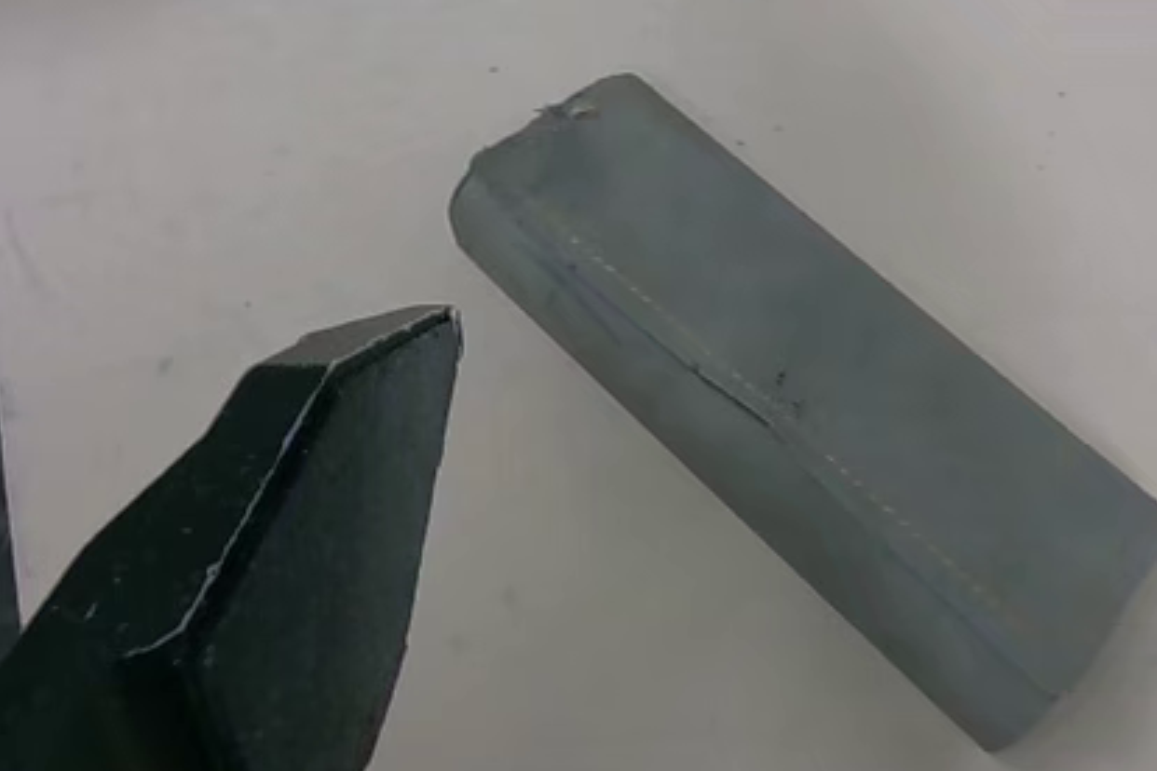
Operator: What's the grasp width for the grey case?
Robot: roughly 5.4 centimeters
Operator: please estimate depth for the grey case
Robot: roughly 19.8 centimeters
